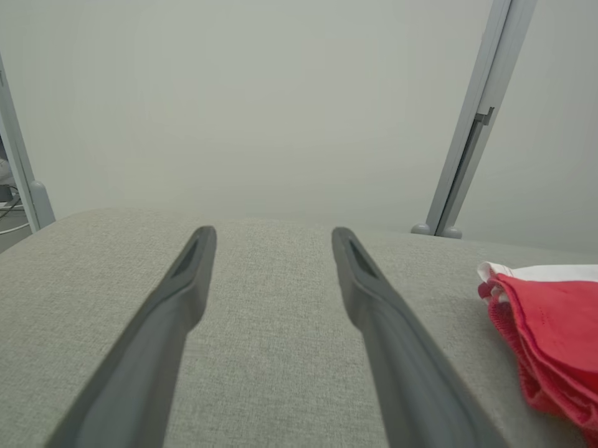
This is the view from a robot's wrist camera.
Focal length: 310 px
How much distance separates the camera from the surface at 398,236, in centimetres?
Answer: Somewhere near 41.6 centimetres.
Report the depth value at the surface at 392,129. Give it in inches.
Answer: The surface at 392,129 sits about 24.8 inches away.
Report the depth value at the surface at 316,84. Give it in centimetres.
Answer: I'd say 60.1 centimetres.
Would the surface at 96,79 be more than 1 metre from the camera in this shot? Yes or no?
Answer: no
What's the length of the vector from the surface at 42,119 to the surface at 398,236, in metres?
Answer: About 0.851 metres.
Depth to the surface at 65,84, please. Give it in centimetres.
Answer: About 64.4 centimetres.
